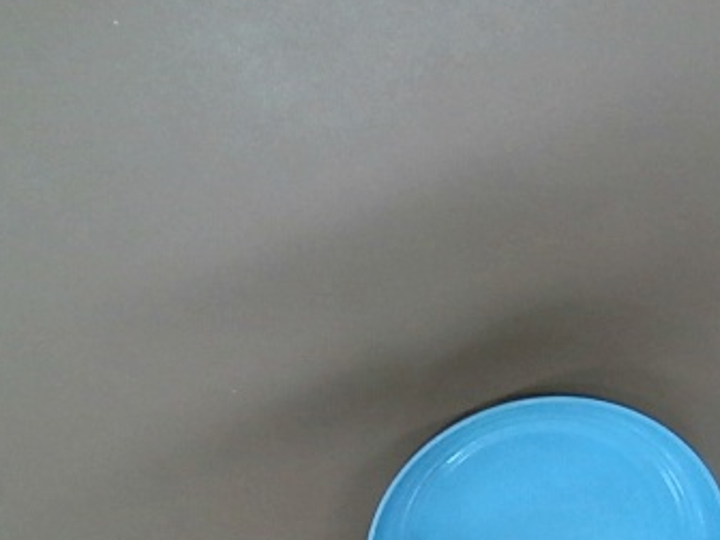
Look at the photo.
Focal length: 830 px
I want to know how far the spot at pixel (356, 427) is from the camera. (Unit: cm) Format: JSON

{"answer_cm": 44.0}

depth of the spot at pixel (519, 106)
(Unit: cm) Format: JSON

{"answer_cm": 40.3}

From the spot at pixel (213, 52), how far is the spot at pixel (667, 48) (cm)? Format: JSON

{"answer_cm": 21.7}

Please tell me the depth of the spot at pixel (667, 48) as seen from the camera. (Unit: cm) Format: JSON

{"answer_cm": 39.4}

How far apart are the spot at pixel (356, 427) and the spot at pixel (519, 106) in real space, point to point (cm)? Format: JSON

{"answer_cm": 18.5}

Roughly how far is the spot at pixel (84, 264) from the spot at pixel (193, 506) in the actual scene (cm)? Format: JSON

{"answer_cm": 14.1}

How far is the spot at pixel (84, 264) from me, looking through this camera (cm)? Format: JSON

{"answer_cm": 43.1}

